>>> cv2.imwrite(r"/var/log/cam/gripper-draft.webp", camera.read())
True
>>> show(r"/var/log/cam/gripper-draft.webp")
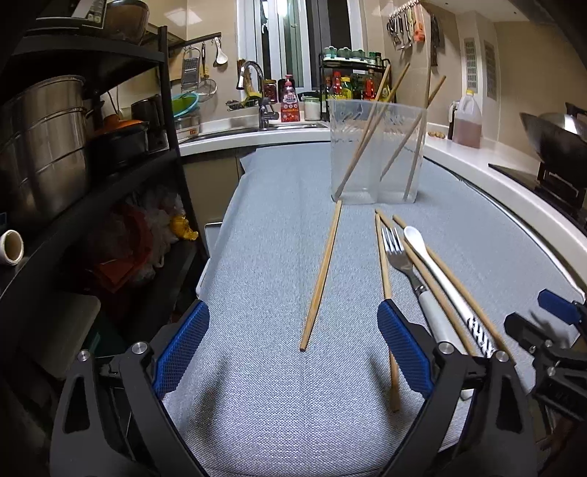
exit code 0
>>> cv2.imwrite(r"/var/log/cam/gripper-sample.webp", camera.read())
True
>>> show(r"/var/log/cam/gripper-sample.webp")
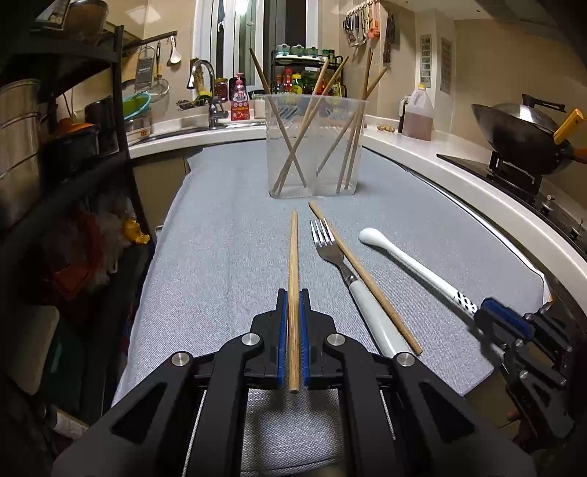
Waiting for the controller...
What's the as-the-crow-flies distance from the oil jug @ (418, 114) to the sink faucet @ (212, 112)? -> 96.5 cm
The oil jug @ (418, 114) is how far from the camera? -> 71.4 cm
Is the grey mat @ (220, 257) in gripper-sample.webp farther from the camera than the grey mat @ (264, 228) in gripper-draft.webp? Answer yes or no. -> no
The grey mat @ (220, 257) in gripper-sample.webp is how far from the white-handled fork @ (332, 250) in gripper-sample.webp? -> 11.4 cm
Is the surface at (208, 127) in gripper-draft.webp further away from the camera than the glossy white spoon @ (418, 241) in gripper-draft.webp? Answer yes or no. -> yes
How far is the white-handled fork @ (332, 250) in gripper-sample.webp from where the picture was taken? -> 23.0 cm
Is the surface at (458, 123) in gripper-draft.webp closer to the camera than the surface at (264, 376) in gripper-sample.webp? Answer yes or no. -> no
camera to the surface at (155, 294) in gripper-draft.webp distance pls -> 60.1 cm
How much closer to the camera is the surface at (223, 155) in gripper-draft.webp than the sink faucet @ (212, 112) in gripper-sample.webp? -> 22.3 cm
